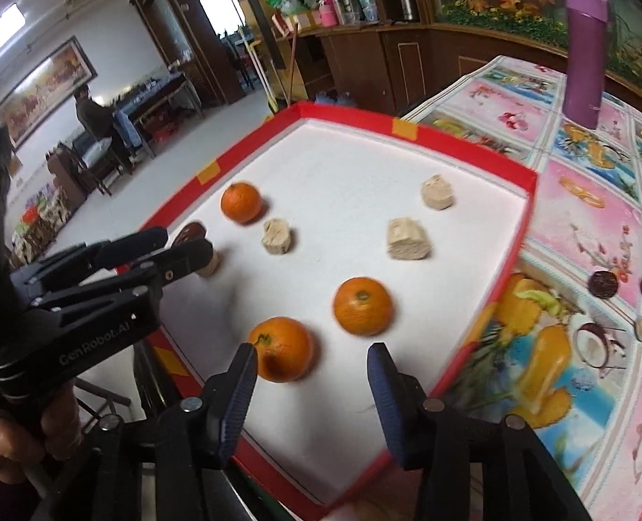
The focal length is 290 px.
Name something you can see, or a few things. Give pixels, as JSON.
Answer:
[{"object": "flowered tablecloth", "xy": [593, 205]}, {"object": "tall purple flask", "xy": [586, 52]}]

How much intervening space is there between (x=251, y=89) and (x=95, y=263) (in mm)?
3967

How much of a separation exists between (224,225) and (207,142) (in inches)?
106.85

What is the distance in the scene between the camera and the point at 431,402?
75 millimetres

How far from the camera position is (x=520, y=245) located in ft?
0.45

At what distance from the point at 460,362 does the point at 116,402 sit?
149.0cm

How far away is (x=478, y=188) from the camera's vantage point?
20.0 centimetres

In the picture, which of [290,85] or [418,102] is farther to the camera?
[290,85]

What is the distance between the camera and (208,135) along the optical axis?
2610 mm

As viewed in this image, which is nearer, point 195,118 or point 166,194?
point 166,194

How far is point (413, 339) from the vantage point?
5.79 inches

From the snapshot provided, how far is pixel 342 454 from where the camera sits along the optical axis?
0.12 metres

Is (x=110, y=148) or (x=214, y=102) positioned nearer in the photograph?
(x=110, y=148)

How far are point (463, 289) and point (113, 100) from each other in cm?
470.7

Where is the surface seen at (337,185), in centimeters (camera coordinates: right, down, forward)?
(1.4, -6.2, 23.1)

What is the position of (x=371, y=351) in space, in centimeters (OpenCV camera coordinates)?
(2.1, 3.7, 11.2)

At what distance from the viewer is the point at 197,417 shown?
2.67 inches

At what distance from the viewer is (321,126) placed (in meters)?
0.30
